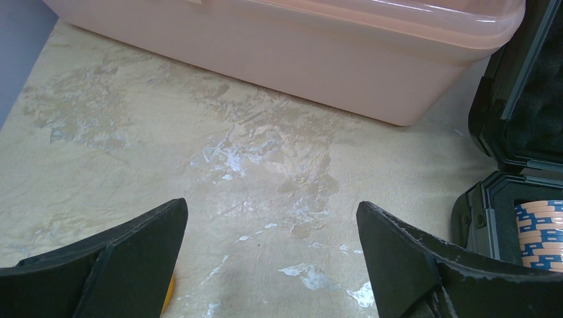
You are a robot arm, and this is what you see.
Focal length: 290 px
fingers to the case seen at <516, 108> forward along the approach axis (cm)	6
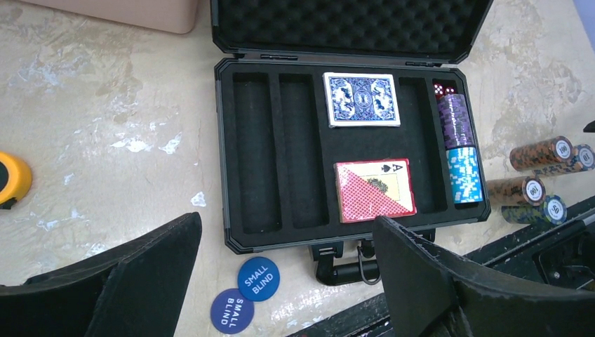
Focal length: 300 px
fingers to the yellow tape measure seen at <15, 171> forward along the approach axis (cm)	11
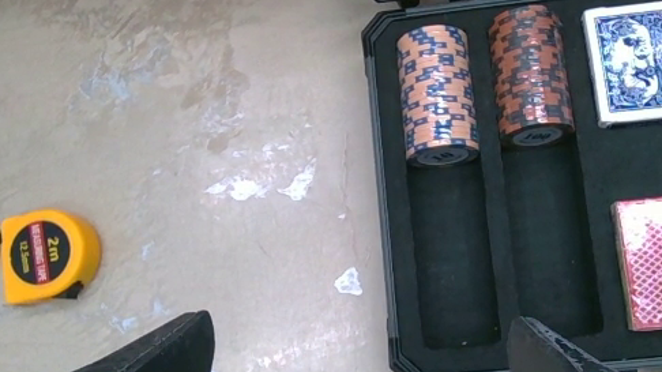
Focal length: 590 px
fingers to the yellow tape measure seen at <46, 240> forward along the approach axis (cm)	16
